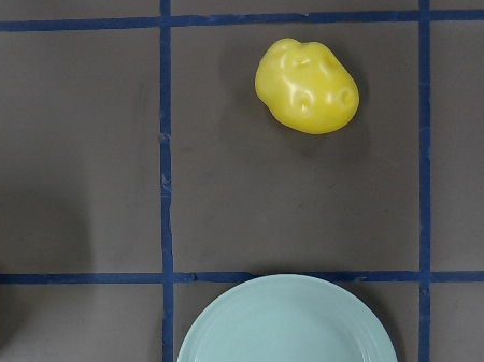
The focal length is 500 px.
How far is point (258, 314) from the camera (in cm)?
46.2
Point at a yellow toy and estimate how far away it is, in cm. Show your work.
Location: (308, 86)
Edges: (271, 45), (339, 129)
Apparent span = √((339 − 271)² + (129 − 45)²) = 108 px
Physical span ≈ 9.4 cm
Depth = focal length × physical span ÷ apparent span = 500 × 9.4 ÷ 108 = 43.5 cm
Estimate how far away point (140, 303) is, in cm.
47.7
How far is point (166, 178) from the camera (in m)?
0.47
